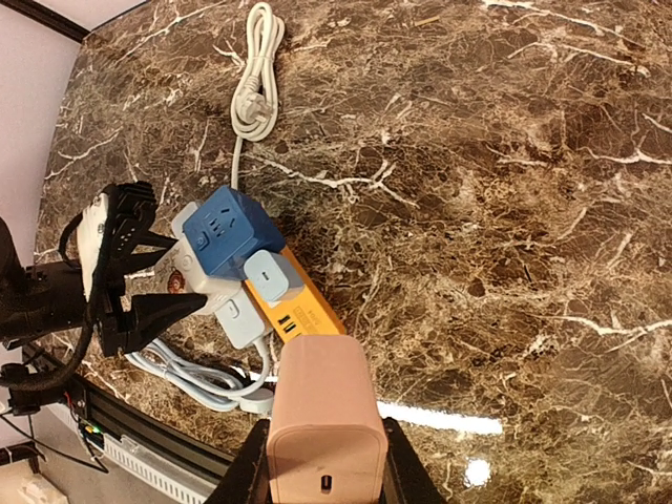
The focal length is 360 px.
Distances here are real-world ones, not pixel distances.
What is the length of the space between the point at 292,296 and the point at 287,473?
0.769 feet

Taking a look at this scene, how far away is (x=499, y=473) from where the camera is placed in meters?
0.28

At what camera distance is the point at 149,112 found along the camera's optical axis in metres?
0.47

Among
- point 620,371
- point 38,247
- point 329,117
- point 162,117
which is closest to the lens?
point 620,371

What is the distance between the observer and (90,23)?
0.60m

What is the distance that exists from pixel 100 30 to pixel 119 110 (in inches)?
11.71

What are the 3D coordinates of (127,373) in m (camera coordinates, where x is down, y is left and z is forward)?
(0.177, 0.292, 0.455)

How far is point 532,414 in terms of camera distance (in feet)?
0.90

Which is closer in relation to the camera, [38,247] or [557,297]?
[557,297]

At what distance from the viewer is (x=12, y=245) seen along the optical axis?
0.16 meters

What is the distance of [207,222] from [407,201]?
18.4cm

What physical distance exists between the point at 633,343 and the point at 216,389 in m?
0.43

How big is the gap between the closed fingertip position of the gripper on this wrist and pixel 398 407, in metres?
0.26

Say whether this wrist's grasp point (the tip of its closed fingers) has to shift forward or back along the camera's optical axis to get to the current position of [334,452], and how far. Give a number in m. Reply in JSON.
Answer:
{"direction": "back", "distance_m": 0.022}

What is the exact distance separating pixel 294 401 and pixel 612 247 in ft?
1.07

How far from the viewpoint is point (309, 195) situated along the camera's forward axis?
1.208 feet

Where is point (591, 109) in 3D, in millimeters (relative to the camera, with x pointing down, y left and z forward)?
(-141, -261, 268)

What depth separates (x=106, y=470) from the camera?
0.47m

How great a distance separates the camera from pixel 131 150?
0.48 metres

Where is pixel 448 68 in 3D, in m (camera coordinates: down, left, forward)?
(-0.189, -0.126, 0.323)

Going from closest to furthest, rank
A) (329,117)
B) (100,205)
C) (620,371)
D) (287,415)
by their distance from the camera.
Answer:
1. (287,415)
2. (100,205)
3. (620,371)
4. (329,117)

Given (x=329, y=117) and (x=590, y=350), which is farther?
(x=329, y=117)

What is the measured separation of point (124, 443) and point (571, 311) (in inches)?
24.45

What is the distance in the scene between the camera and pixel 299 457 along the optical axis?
2.81 inches

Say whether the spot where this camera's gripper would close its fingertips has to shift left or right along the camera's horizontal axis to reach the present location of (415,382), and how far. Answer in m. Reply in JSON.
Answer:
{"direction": "right", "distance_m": 0.083}

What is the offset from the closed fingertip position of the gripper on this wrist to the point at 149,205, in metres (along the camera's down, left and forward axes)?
(-0.083, 0.116, 0.123)
